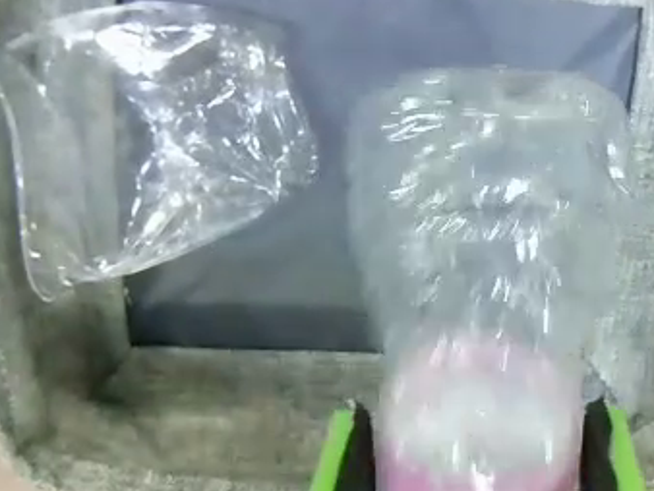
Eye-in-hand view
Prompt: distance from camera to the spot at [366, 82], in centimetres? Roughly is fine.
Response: Approximately 27 centimetres

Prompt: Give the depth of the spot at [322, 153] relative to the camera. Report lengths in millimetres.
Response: Approximately 277 millimetres

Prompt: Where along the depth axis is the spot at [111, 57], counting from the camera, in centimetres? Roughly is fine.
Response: Approximately 23 centimetres

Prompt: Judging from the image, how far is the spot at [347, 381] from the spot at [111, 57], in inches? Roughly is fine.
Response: Approximately 7 inches

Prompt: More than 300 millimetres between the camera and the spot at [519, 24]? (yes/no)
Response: No

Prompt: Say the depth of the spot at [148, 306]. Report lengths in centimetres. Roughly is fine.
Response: Approximately 30 centimetres

